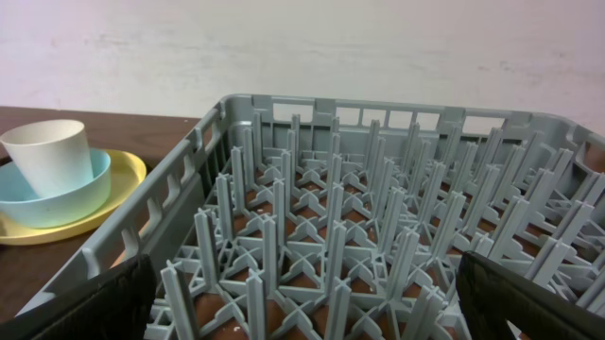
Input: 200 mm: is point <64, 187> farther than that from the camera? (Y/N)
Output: Y
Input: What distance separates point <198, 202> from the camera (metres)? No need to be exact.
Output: Approximately 0.35 m
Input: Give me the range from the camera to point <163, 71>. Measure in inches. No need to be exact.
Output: Approximately 23 in
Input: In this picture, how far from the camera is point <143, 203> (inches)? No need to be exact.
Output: Approximately 9 in
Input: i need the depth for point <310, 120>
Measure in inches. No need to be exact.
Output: Approximately 19 in
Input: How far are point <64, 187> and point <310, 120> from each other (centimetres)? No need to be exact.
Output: Approximately 33 cm
